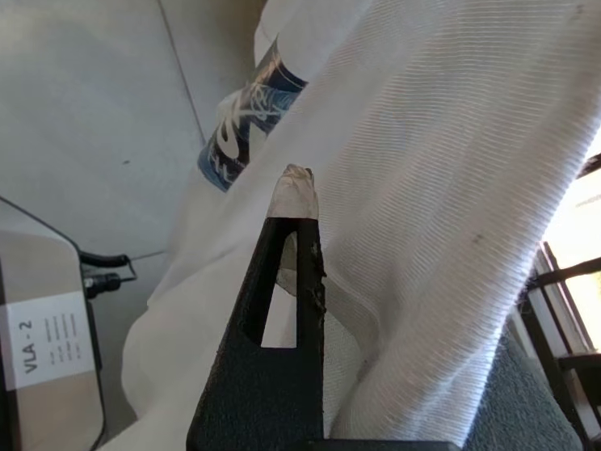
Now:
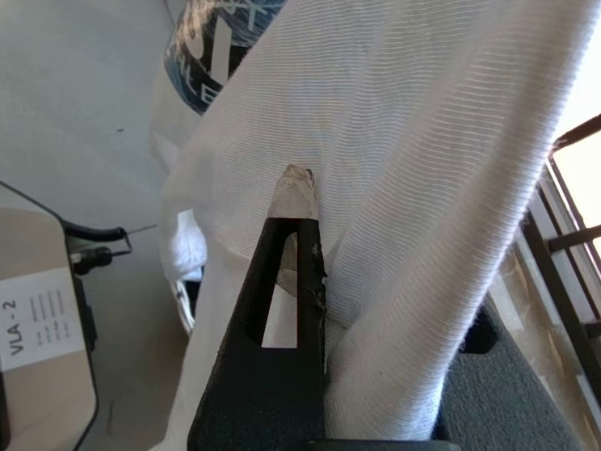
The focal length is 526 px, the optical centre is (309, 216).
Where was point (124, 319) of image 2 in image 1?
[124, 343]
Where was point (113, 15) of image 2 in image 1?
[123, 53]
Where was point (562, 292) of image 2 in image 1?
[537, 328]
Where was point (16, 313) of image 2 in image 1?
[31, 333]
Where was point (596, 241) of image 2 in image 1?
[569, 281]
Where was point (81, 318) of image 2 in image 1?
[92, 340]
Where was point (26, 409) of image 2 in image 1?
[37, 426]
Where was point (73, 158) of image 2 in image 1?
[80, 186]
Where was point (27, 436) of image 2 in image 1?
out of view
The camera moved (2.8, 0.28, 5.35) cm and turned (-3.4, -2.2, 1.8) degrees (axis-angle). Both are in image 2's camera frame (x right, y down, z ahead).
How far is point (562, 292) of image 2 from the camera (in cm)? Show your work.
In image 1: (537, 328)
Lens distortion: small
Corrected for the turn = (537, 328) rotated by (3.4, 2.2, -1.8) degrees = (562, 290)
Parallax in y = 290 − 292 = -2 px, too small to triangulate
Depth ≈ 77.0 cm
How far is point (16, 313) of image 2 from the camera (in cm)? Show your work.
In image 1: (31, 333)
Lens distortion: small
Corrected for the turn = (31, 333) rotated by (3.4, 2.2, -1.8) degrees = (63, 307)
Parallax in x = 63 − 16 = 47 px
Pixels from centre = 63 − 309 = -246 px
Depth = (focal length × move right − pixels from centre × move ahead) ÷ parallax = (526 × 2.8 − (-246) × 5.35) ÷ 47 = (1472.8 − (-1316.1)) ÷ 47 = 2788.9 ÷ 47 = 59.3 cm
